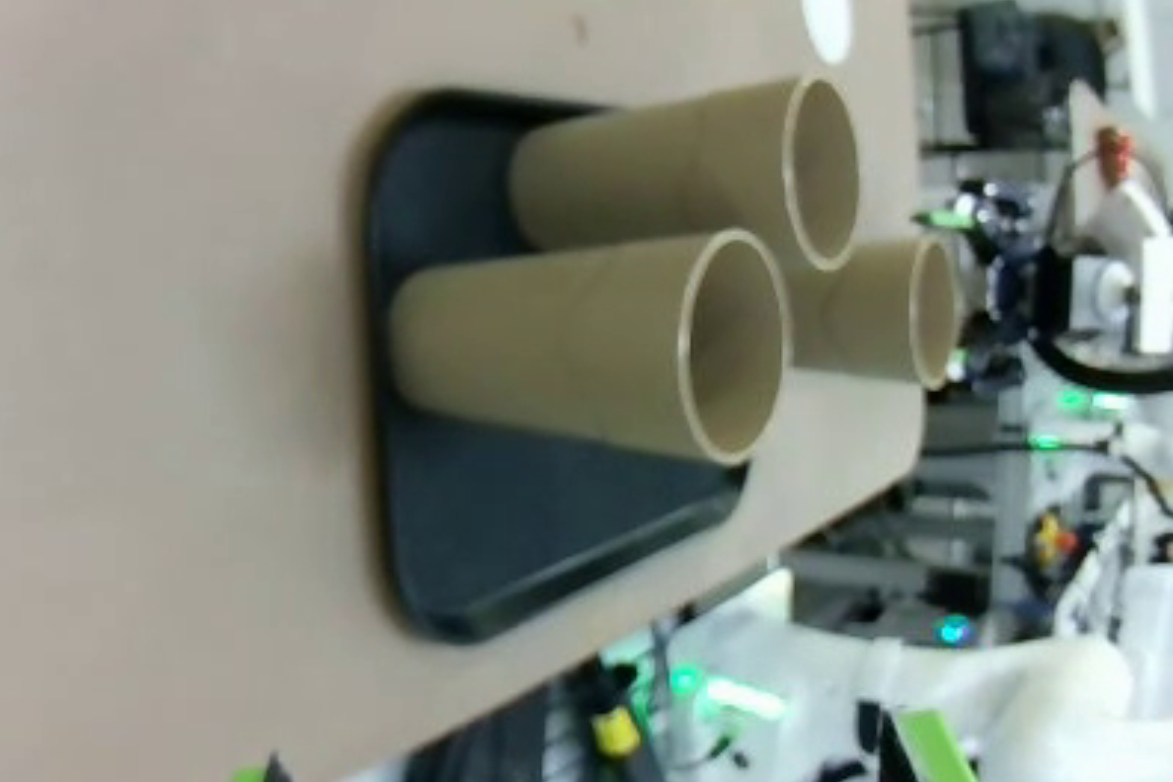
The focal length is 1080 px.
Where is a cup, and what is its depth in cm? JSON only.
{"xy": [647, 345], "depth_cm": 37.2}
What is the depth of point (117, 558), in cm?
37.2
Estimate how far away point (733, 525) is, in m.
0.731
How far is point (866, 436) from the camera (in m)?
0.929
